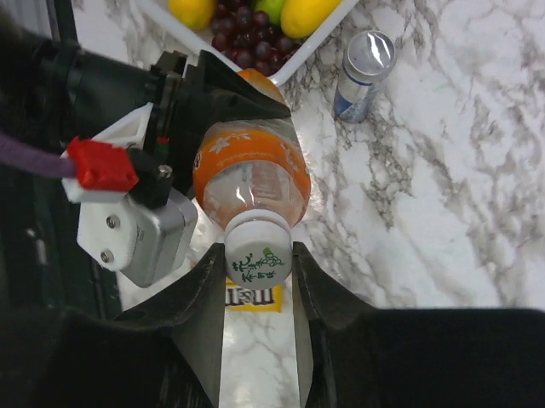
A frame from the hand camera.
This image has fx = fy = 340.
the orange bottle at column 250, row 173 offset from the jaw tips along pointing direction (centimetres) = 4
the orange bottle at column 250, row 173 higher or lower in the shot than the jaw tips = higher
